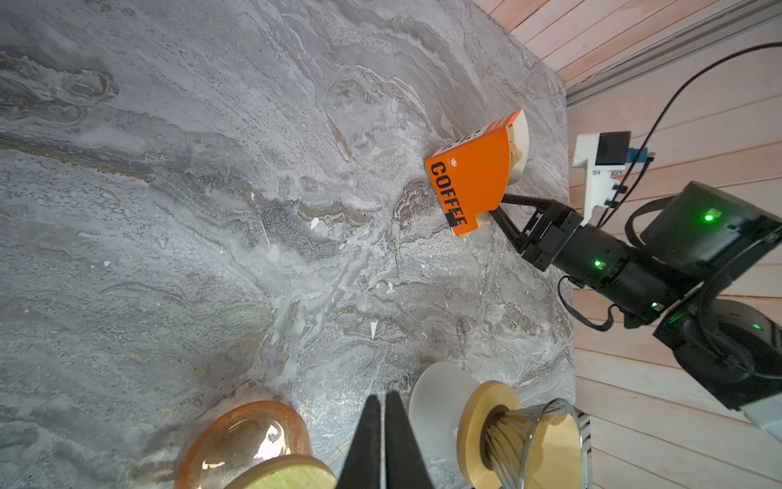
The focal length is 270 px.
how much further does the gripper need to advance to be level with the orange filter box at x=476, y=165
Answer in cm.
27.4 cm
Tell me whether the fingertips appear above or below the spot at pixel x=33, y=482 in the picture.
Above
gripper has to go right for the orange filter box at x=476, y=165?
Yes
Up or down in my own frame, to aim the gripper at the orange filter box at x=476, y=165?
Up
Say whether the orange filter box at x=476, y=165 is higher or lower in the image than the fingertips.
Higher
